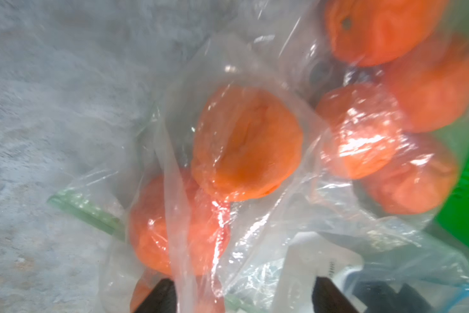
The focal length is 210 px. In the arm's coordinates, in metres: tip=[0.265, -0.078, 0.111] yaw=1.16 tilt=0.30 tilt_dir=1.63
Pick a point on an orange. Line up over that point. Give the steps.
Orange: pixel (385, 6)
Where the gripper would land: (221, 209)
Error right in the picture ~ 0.101 m
Error up in the picture ~ 0.119 m
Picture right, in the arm's axes = (cos(yaw), sin(yaw)) = (cos(1.16), sin(1.16)) = (0.399, 0.917)
Picture up, in the arm's axes = (-sin(yaw), cos(yaw)) = (-0.917, 0.399)
Move = error right * picture right + error up * picture up = 0.101 * (0.399, 0.917) + 0.119 * (-0.917, 0.399) = (-0.069, 0.140) m
New position = tip + move = (0.265, -0.078) + (-0.069, 0.140) = (0.196, 0.062) m
Distance to move = sqrt((-0.069)**2 + 0.140**2) = 0.156 m
Lined up already (within 0.02 m)? 0.156 >= 0.02, so no
